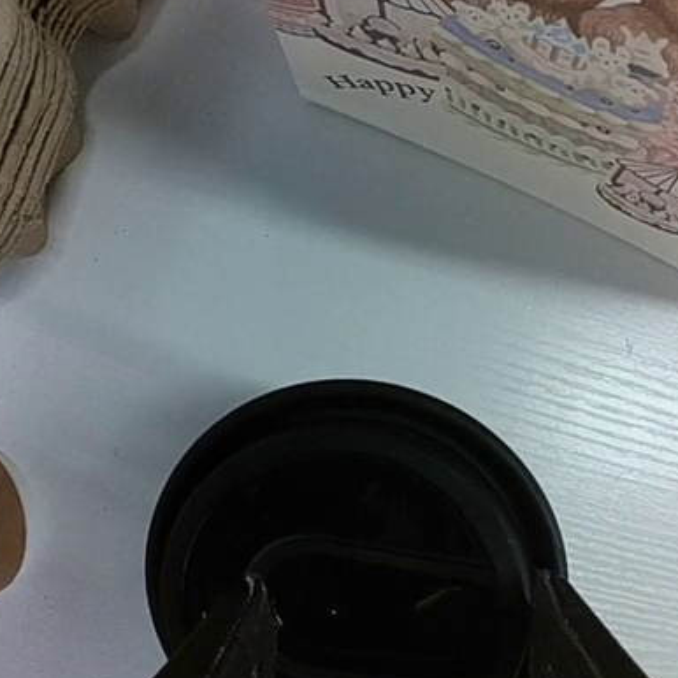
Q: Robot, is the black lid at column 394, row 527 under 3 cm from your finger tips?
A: yes
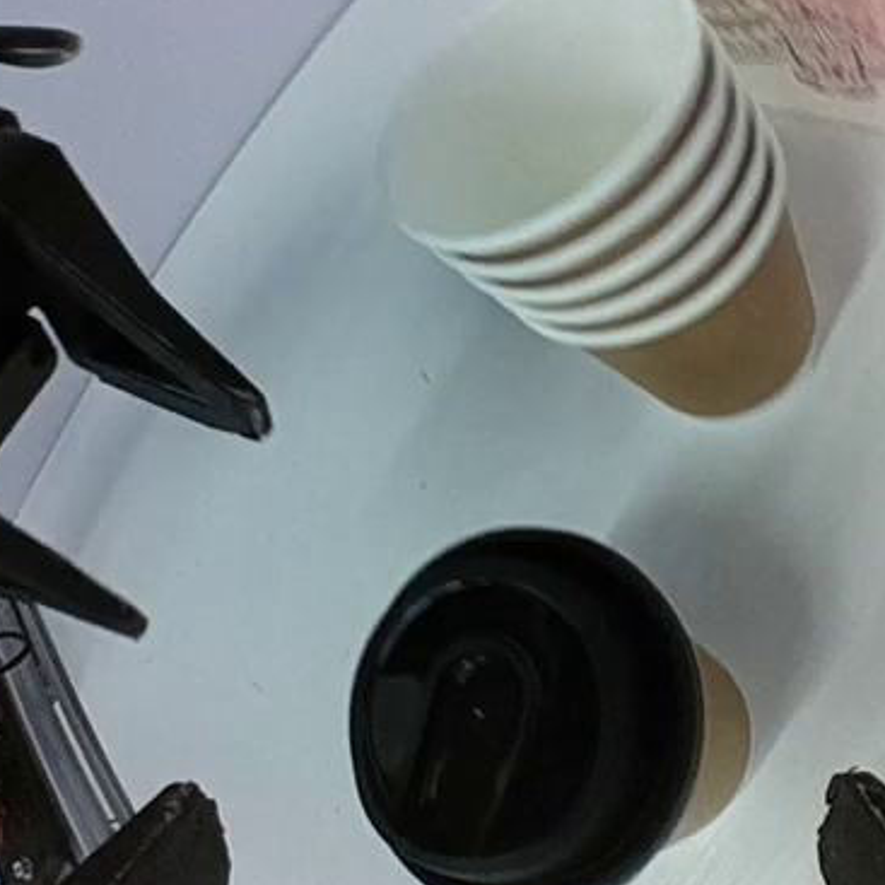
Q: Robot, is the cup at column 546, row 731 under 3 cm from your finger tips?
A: no
